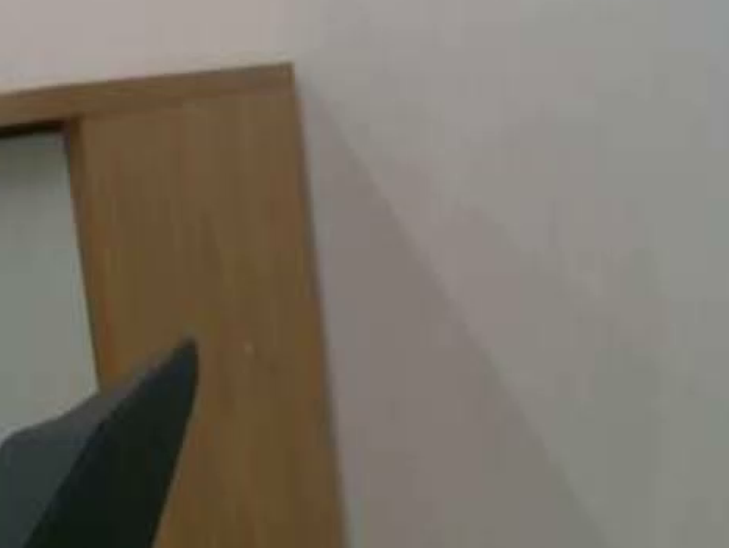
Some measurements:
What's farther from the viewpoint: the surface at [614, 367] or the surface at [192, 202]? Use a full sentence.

Of the surface at [614, 367] and the surface at [192, 202], the more distant from the viewpoint is the surface at [614, 367].

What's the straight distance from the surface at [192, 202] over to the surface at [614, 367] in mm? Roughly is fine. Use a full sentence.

distance from the surface at [192, 202] to the surface at [614, 367] is roughly 394 mm

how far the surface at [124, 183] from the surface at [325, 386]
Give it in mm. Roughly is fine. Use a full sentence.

distance from the surface at [124, 183] to the surface at [325, 386] is roughly 347 mm

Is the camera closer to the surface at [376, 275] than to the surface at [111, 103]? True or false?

False

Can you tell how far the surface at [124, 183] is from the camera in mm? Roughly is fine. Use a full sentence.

The surface at [124, 183] lies at roughly 438 mm from the camera.

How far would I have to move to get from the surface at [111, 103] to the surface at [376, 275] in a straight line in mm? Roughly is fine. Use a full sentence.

Measured point to point, the surface at [111, 103] and the surface at [376, 275] are 340 mm apart.

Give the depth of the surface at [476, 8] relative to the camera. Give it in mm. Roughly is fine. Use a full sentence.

The range from the camera to the surface at [476, 8] is 663 mm.

